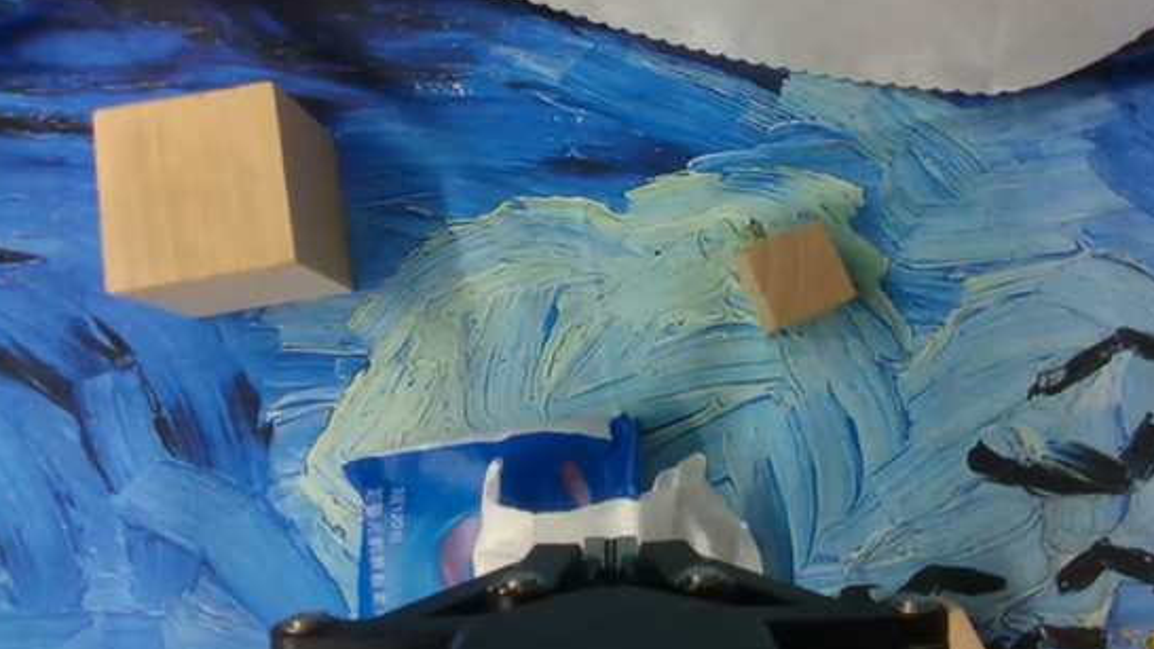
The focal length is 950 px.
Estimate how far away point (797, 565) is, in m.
0.327
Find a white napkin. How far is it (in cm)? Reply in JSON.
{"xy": [679, 512], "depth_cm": 29.1}
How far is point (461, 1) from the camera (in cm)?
36.3
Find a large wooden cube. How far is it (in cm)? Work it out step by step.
Pixel: (225, 237)
Endpoints: (102, 219), (339, 183)
Span in pixels = sqrt((339 - 102)**2 + (219 - 183)**2) = 240 px
Real span ~ 7.5 cm
Depth = focal length * real span / span in pixels = 950 * 7.5 / 240 = 29.7 cm
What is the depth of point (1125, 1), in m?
0.346
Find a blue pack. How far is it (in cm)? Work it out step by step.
Pixel: (571, 461)
Endpoints: (364, 538), (640, 485)
Span in pixels = sqrt((640 - 364)**2 + (538 - 485)**2) = 281 px
Real span ~ 8.5 cm
Depth = focal length * real span / span in pixels = 950 * 8.5 / 281 = 28.7 cm
